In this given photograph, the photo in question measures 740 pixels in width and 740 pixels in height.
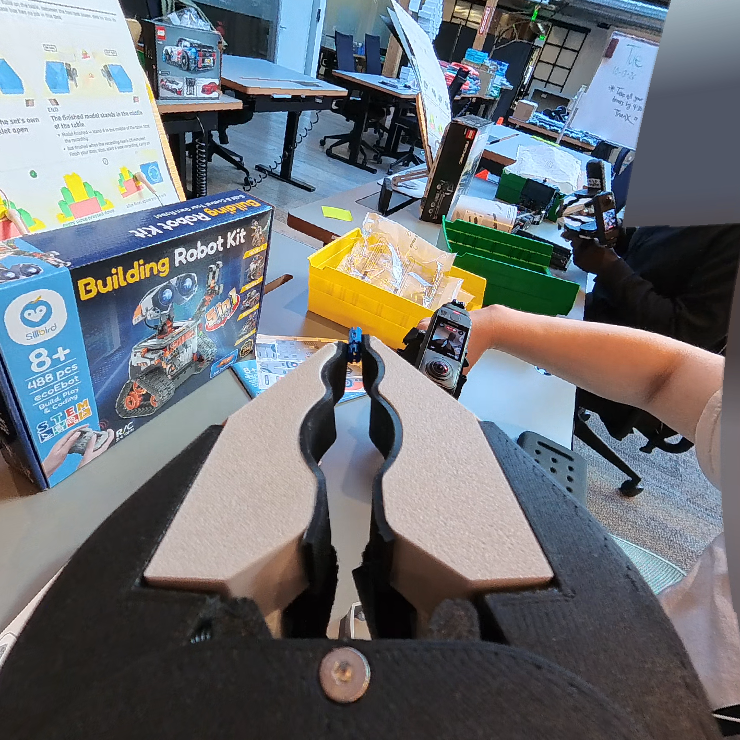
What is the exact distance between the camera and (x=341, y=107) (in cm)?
445.2

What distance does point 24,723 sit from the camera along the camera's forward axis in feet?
0.155

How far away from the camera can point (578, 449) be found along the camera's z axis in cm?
178.5

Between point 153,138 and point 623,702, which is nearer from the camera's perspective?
point 623,702

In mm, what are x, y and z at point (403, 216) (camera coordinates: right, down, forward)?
(96, -453, 1267)

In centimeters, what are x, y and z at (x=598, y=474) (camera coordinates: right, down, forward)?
(90.3, 41.7, 168.2)

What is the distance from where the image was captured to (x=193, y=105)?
1.918m

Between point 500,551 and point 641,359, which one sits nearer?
point 500,551

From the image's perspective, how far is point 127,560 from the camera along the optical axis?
65 millimetres

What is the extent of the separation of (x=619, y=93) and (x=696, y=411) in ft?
12.186

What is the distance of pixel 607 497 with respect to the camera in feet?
5.242

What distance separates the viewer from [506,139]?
2317 mm

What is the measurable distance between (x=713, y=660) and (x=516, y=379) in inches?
19.46

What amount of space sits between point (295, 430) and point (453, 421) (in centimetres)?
3.6

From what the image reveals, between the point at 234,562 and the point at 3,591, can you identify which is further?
the point at 3,591

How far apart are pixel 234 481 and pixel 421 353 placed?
0.355 meters

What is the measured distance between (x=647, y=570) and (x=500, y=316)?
1.478 feet

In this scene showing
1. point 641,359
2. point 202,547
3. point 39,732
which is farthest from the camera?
point 641,359

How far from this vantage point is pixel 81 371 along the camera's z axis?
0.364 meters

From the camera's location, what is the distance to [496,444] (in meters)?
0.090

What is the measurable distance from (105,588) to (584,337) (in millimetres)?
551

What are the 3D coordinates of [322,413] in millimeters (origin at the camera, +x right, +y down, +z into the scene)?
(-12, 11, 101)

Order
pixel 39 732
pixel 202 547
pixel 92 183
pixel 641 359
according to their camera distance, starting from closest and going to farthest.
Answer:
pixel 39 732 → pixel 202 547 → pixel 92 183 → pixel 641 359
